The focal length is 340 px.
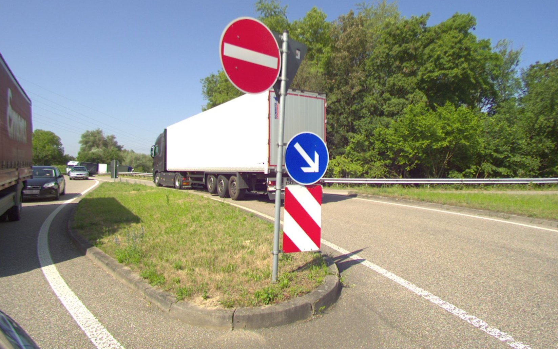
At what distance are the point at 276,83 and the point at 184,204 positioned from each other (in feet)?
26.5

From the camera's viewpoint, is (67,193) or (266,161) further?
(67,193)

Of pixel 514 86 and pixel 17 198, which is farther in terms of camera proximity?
pixel 514 86

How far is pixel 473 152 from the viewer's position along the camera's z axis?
2825cm

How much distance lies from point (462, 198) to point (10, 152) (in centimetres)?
1370

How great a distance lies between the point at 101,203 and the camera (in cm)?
1235

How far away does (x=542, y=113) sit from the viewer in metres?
27.3

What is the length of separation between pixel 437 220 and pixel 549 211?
3.23m

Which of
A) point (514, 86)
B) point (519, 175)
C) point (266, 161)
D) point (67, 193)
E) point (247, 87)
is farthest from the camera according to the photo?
point (514, 86)

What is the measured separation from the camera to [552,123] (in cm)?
2592

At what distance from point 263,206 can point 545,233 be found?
7.81 m

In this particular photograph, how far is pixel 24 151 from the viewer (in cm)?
972

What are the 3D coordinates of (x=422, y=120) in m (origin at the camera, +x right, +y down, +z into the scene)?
(11.17, -4.08, 26.11)

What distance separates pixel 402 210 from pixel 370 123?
22.7 metres

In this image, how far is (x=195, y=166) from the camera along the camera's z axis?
1774 centimetres

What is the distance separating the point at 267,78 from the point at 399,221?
6.12 metres

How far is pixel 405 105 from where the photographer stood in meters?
32.2

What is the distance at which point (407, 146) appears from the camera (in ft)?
104

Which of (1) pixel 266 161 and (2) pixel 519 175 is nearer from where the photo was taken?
(1) pixel 266 161

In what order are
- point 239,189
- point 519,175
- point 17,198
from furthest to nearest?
point 519,175 > point 239,189 > point 17,198

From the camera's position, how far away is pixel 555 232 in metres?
7.33

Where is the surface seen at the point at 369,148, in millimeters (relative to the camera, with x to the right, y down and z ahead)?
(9301, -2591, 34681)

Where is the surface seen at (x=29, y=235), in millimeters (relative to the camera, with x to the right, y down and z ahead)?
(-5376, 1278, 7380)
